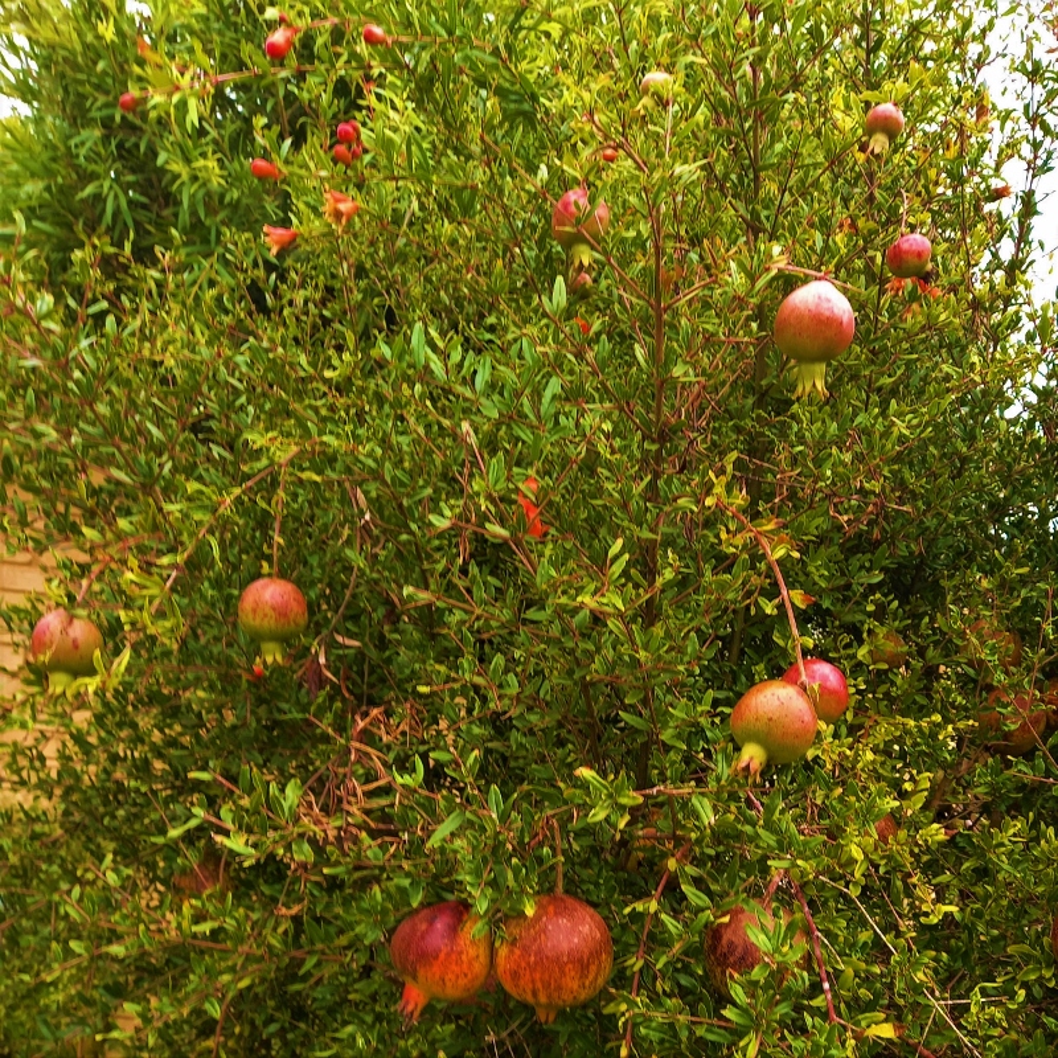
how far away is the ripe pomegranate fruit @ (439,956) from the camera in this shot
a. 314 centimeters b. 179 centimeters c. 102 centimeters
c
Can the hand, opened 5 centimeters, get around the red pomegranate @ (554,955)?
a. Yes b. No
b
To pick up the ripe pomegranate fruit @ (439,956), how wide is it across?
a. 7 centimeters b. 15 centimeters
a
